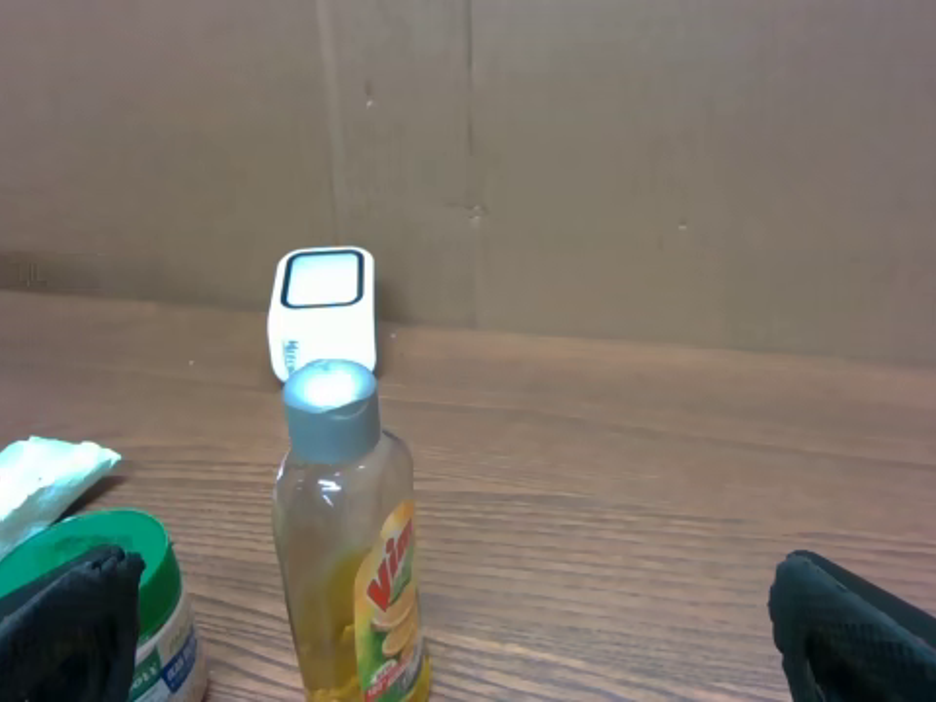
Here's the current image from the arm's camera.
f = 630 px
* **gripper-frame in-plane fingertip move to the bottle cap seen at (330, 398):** 4.6 centimetres to the left, 2.8 centimetres down
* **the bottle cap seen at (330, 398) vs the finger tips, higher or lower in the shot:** higher
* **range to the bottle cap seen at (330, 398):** 20.3 centimetres
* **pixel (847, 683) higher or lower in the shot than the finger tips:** lower
